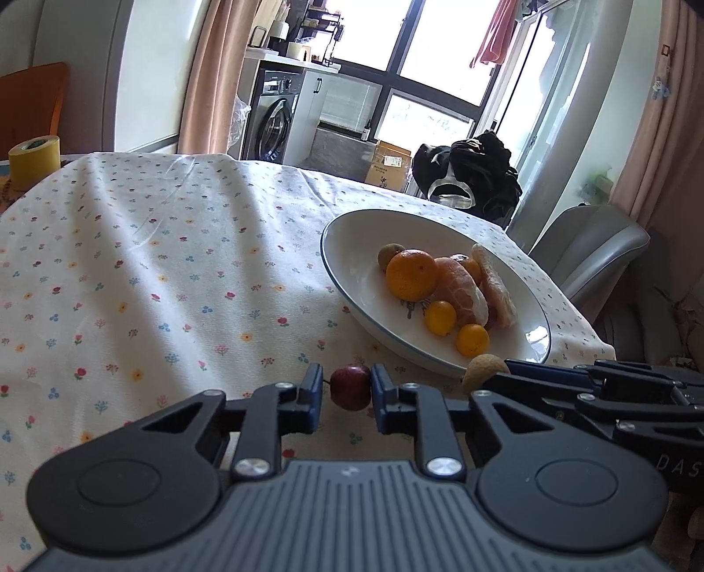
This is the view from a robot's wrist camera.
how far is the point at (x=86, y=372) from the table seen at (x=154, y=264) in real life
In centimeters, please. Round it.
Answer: About 11 cm apart.
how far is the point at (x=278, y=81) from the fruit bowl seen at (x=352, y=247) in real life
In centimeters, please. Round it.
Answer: About 164 cm apart.
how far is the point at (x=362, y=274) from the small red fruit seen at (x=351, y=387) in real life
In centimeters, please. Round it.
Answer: About 15 cm apart.
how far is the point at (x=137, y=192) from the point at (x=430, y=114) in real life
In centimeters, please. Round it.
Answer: About 274 cm apart.
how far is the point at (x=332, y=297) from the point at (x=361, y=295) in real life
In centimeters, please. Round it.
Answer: About 2 cm apart.
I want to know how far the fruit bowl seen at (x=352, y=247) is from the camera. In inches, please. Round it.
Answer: About 11 in.
